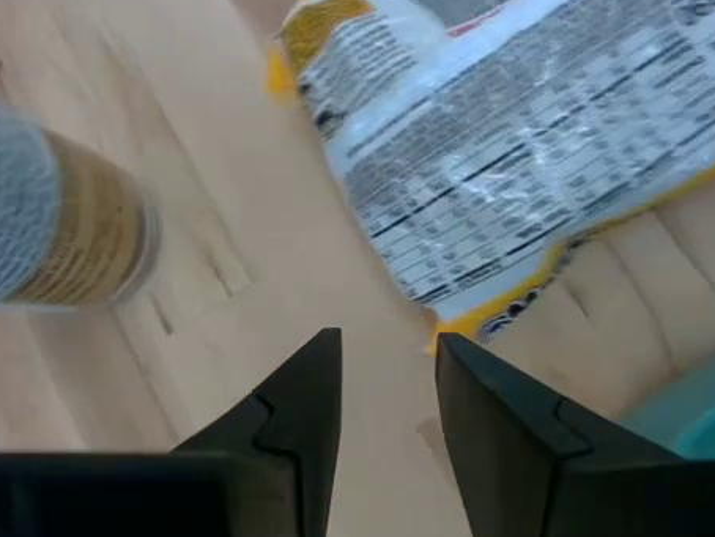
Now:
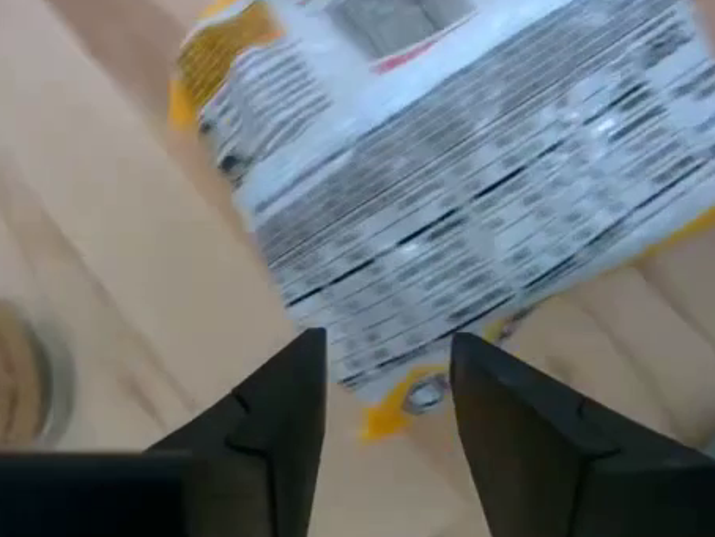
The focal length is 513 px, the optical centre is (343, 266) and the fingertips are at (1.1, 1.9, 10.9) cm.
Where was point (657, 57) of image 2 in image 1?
[698, 16]
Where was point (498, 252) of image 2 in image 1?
[558, 180]
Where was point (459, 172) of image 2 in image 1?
[525, 113]
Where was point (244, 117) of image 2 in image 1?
[340, 77]
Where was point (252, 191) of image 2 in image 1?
[344, 139]
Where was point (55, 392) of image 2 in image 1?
[145, 249]
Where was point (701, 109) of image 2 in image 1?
out of view
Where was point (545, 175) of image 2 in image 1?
[599, 115]
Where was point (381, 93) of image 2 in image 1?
[458, 52]
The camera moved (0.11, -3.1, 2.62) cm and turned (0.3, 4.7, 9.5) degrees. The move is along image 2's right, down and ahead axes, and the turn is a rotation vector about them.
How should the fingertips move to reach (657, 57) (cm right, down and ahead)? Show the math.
Match in image 1: (698, 16)
Lens distortion: small
Corrected for the turn = (698, 16) rotated by (-0.3, -4.7, -9.5) degrees = (596, -18)
Disparity in y = -18 - 57 = -75 px
Pixels from centre = -18 - 266 = -284 px
Depth = (focal length · move down - pixels from centre · move ahead) / disparity = (513 · (-3.1) - (-284) · 2.62) / (-75) = (-1590.3 - (-744.08)) / (-75) = -846.22 / (-75) = 11.3 cm
Right of the camera = (x - centre x) · depth / focal length = (657 - 343) · 11.3 / 513 = 6.9 cm
Down from the camera = (y - centre y) · depth / focal length = (57 - 266) · 11.3 / 513 = -4.6 cm
Offset = (right, down, depth) - fingertips = (6.9, -4.6, 11.3) - (1.1, 1.9, 10.9) = (5.8, -6.5, 0.4) cm
If I closed now, would that point be between the fingertips? no
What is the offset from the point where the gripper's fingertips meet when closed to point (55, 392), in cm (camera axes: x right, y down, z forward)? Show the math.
Match in image 1: (145, 249)
Lens distortion: small
Corrected for the turn = (145, 249) rotated by (-0.3, -4.7, -9.5) degrees = (95, 289)
Disparity in y = 289 - 392 = -103 px
Pixels from centre = 289 - 266 = 23 px
Depth = (focal length · move down - pixels from centre · move ahead) / disparity = (513 · (-3.1) - 23 · 2.62) / (-103) = (-1590.3 - 60.26) / (-103) = -1650.56 / (-103) = 16.0 cm
Right of the camera = (x - centre x) · depth / focal length = (55 - 343) · 16.0 / 513 = -9.0 cm
Down from the camera = (y - centre y) · depth / focal length = (392 - 266) · 16.0 / 513 = 3.9 cm
Offset = (right, down, depth) - fingertips = (-9.0, 3.9, 16.0) - (1.1, 1.9, 10.9) = (-10.1, 2.0, 5.1) cm
If I closed now, would that point be between the fingertips? no
